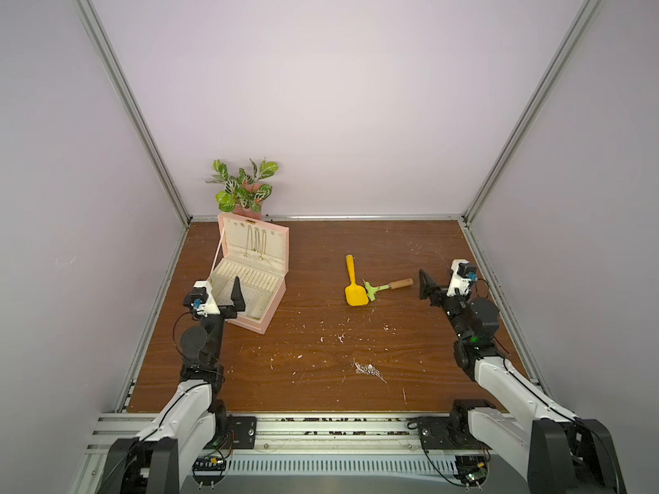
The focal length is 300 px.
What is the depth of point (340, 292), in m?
1.012
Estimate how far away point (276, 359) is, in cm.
86.9
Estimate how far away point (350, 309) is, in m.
0.973
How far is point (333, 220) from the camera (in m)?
1.256
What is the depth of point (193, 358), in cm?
59.8
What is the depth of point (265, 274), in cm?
98.1
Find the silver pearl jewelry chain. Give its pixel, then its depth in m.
(369, 368), 0.852 m
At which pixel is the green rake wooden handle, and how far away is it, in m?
(371, 290), 1.015 m
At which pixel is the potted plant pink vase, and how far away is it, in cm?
(242, 194), 90.6 cm
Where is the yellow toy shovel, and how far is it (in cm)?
(356, 294), 99.8 cm
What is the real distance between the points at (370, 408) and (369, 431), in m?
0.052
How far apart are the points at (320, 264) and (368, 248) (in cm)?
19.7
